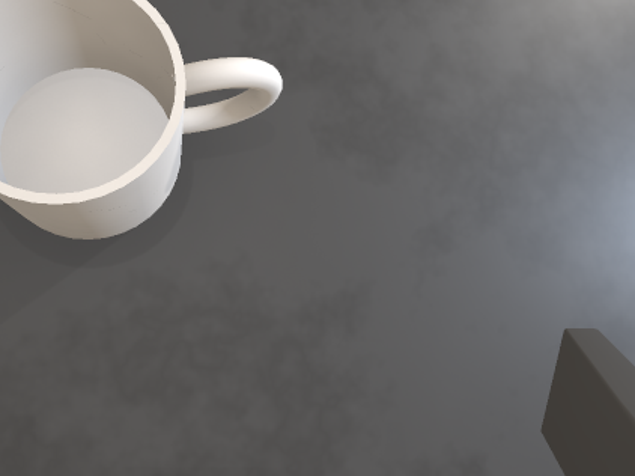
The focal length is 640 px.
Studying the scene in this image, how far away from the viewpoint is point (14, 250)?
242mm

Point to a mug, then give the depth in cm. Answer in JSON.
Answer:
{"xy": [75, 98], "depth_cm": 25.1}

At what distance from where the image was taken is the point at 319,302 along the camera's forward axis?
0.267m

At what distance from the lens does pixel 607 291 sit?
0.298 meters

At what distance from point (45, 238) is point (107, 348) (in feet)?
0.163

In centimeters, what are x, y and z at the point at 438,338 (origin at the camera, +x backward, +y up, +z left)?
(-27.7, -4.2, -5.1)

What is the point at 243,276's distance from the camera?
0.857 feet

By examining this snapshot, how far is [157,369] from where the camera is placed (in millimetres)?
249

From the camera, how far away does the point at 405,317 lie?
27.5 centimetres

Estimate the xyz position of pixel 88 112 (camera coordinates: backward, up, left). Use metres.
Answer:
(-0.252, 0.051, 0.093)

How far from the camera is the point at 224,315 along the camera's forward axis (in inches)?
10.14

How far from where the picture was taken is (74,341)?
24.3 centimetres
